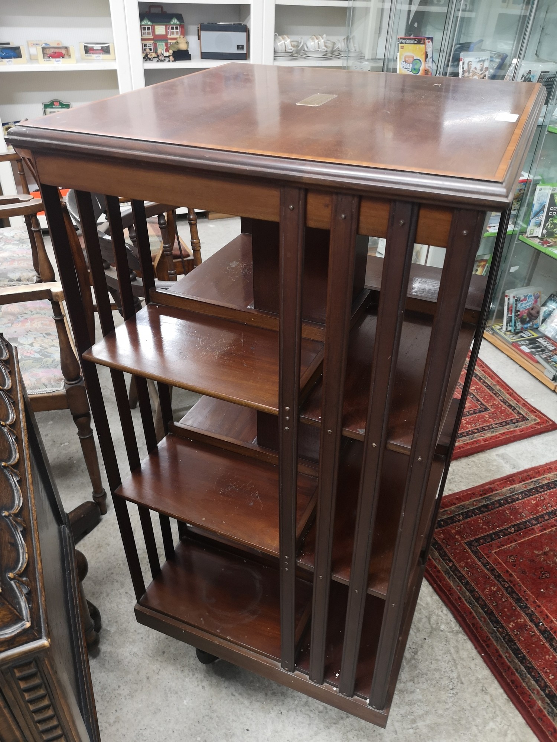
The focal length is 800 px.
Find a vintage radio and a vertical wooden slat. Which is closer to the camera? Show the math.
Vintage radio: pixel (222, 40), depth: about 394.5 cm
Vertical wooden slat: pixel (424, 432), depth: about 128.2 cm
Compare the depths: 128.2 < 394.5
Closer to the camera: vertical wooden slat
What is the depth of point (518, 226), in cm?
302.5
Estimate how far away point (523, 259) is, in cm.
311.8
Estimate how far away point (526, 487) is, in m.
2.396
